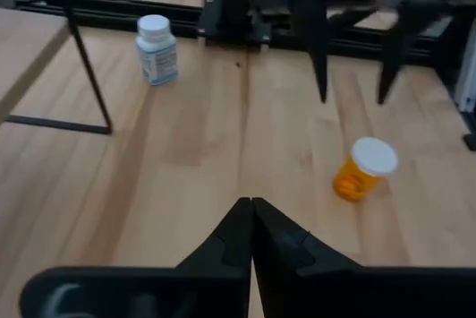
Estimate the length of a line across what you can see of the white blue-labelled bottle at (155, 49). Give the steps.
Actual size ≈ 4.9 cm
Endpoints: (139, 50), (176, 48)
Size in pixels = sqrt((176 - 139)^2 + (50 - 48)^2) = 37 px
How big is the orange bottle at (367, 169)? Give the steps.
Actual size ≈ 7.3 cm
Endpoints: (349, 200), (383, 142)
Size in pixels = sqrt((383 - 349)^2 + (200 - 142)^2) = 67 px
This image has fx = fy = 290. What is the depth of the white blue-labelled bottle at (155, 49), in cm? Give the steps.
Depth = focal length * actual size / size in pixels = 290 * 4.9 / 37 = 38.4 cm
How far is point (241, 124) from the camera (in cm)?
38.9
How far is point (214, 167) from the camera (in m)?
0.345
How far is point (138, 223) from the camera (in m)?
0.296
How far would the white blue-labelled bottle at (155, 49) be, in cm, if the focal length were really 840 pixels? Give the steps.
Depth = focal length * actual size / size in pixels = 840 * 4.9 / 37 = 111.2 cm
